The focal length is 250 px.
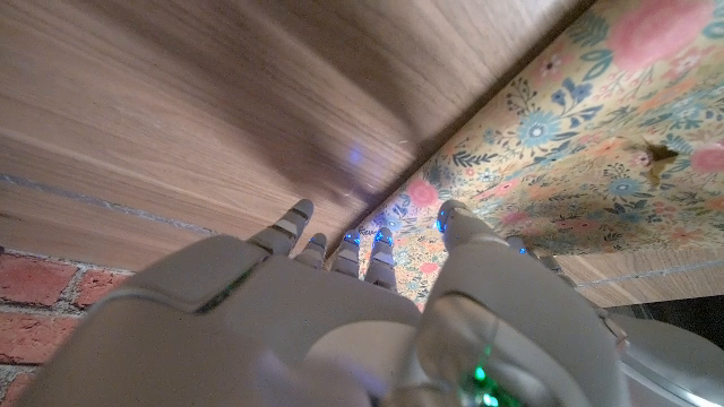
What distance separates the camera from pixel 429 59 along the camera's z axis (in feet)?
0.396

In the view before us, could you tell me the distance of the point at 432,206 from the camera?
0.602 feet

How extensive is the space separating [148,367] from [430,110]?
148 millimetres

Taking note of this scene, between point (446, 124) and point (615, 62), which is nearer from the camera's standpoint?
point (615, 62)

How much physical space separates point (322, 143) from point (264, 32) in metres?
0.066

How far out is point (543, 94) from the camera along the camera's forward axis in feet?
0.377

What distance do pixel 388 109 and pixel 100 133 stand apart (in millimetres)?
194

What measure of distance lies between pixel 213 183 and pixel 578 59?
245 millimetres

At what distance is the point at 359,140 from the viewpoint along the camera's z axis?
0.546 ft

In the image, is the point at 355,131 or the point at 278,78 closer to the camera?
the point at 278,78

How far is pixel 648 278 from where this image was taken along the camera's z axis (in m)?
0.364

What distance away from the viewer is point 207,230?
289 mm

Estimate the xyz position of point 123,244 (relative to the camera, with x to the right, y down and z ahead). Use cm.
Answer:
(-32.6, 4.0, 33.7)

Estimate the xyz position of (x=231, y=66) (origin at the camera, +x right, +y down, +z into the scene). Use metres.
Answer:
(-0.069, -0.068, 0.127)

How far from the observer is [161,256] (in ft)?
1.203

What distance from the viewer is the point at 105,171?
0.667ft

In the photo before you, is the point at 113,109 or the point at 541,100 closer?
the point at 541,100
